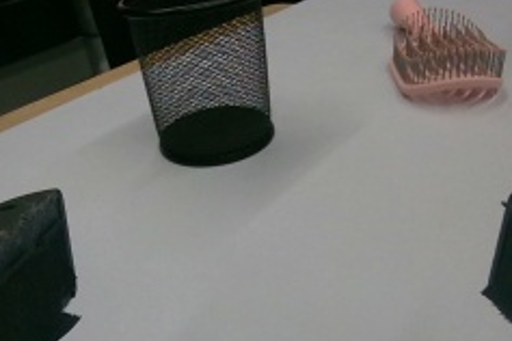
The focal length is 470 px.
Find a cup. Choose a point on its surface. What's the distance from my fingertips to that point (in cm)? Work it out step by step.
Where the fingertips would meet: at (292, 239), depth ≈ 11.2 cm
Cup: at (204, 70), depth ≈ 27.7 cm
Forward = object depth - fingertip depth = 27.7 - 11.2 = 16.5 cm
Right of the fingertips ≈ -3.7 cm
Down from the fingertips ≈ -9.7 cm
Total distance = √(forward² + right² + down²) = √(16.5² + (-3.7)² + (-9.7)²) = 19.5 cm
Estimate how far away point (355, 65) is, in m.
0.437
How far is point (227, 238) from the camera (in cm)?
24.9
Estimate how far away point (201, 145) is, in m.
0.307
